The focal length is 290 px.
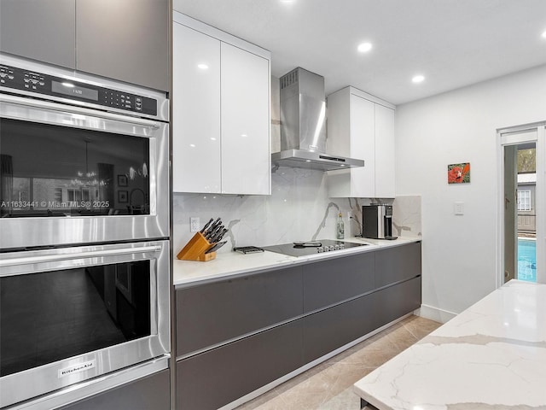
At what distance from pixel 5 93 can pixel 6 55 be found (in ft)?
0.46

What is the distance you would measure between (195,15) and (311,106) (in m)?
1.18

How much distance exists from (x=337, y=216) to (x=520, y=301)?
210 centimetres

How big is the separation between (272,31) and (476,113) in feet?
7.42

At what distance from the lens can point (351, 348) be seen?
2.64 m

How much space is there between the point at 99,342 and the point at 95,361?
8 cm

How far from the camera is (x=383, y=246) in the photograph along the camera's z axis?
2842 millimetres

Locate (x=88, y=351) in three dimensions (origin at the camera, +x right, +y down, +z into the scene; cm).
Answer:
(-80, 63, 124)

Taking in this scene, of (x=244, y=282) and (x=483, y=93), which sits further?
(x=483, y=93)

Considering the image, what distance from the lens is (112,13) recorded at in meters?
1.27

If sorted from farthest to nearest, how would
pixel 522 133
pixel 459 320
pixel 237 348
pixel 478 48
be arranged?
pixel 522 133
pixel 478 48
pixel 237 348
pixel 459 320

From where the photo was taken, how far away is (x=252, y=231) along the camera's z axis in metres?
2.61

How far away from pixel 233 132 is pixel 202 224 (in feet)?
2.49

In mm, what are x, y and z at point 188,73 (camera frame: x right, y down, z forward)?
(-552, -851, 1866)

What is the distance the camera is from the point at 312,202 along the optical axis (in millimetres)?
3102

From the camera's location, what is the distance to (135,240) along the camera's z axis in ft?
4.45

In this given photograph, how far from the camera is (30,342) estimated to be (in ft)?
3.67

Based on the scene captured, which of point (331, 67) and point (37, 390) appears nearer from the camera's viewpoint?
point (37, 390)

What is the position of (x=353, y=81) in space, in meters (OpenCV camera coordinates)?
(0.81, -1.23, 2.87)

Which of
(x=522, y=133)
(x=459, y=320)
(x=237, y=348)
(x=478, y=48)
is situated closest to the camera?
(x=459, y=320)

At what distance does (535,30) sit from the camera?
2.01 meters

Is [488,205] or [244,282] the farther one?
[488,205]

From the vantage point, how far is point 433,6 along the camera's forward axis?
1758 mm
